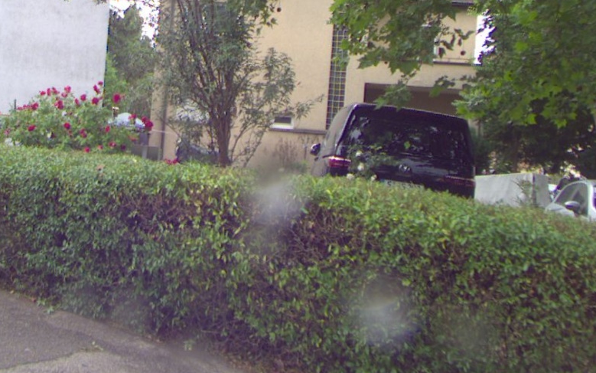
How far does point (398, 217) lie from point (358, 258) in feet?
1.13

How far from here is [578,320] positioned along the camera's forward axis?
3704 millimetres

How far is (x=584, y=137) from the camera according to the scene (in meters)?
24.6

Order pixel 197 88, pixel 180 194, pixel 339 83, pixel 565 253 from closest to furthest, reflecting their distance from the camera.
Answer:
pixel 565 253, pixel 180 194, pixel 197 88, pixel 339 83

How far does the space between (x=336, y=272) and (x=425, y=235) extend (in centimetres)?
50

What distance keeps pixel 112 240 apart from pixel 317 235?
4.44 ft

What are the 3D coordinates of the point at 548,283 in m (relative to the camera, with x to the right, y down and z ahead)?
(1.10, 0.41, 3.80)

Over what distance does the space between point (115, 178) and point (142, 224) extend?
35cm

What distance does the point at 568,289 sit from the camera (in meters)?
3.75

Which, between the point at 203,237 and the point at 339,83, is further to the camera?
the point at 339,83

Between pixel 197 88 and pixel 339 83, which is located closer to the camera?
pixel 197 88

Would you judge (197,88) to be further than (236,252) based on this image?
Yes

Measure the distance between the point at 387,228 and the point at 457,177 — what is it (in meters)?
5.95

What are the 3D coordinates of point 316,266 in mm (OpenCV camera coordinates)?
(81, 406, 4185)

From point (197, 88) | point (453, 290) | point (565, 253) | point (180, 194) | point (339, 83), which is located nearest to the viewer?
point (565, 253)

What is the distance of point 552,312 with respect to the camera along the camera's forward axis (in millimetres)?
3774

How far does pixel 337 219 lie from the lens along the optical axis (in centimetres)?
421

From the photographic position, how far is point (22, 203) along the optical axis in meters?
5.01

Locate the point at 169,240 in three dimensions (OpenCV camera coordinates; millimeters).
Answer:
(-784, 317, 4588)

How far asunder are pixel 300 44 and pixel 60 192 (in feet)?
73.7

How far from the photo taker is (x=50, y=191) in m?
4.96

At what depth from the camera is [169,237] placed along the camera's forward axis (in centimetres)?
452

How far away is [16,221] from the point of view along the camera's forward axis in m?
5.10
